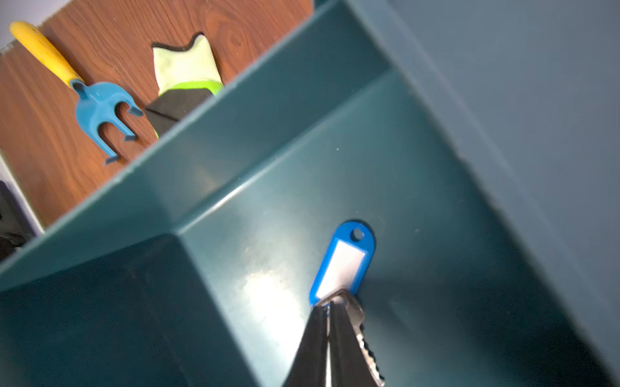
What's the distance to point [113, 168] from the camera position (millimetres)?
281 millimeters.
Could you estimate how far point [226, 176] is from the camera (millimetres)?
103 millimeters.
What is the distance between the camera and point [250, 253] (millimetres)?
121 millimeters.
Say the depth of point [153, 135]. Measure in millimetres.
283 millimeters.
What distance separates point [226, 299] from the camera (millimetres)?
124 millimeters.
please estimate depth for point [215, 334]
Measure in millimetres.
124 millimeters.
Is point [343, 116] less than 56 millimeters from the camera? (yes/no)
No.
